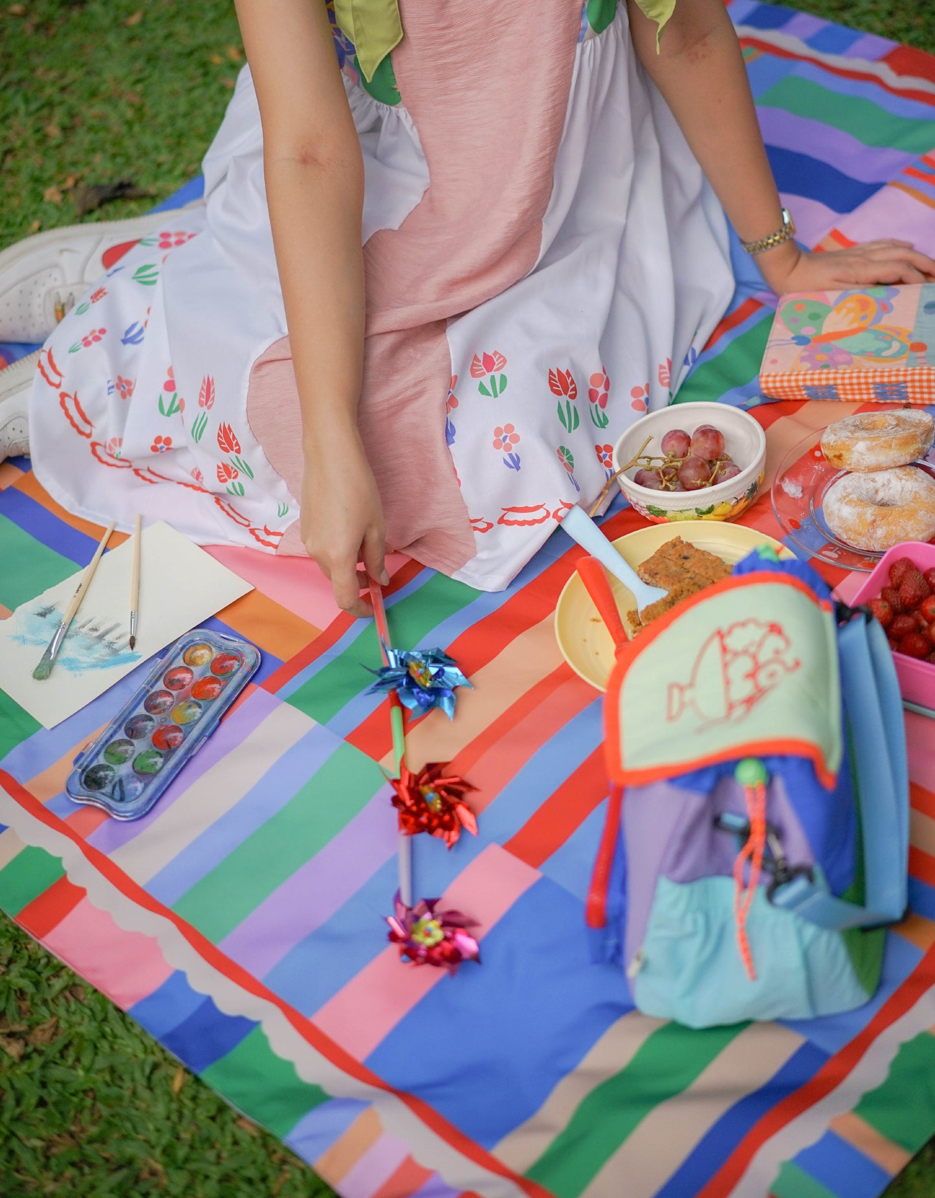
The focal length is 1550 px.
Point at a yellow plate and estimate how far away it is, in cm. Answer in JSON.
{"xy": [634, 551], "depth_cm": 131.0}
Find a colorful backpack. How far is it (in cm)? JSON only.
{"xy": [753, 802], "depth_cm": 97.7}
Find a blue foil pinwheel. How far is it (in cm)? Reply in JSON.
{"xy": [420, 679], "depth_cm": 128.4}
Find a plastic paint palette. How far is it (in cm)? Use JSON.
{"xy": [163, 724], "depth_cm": 132.1}
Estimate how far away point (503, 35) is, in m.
1.284
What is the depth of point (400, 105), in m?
1.349
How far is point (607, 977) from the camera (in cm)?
112.2
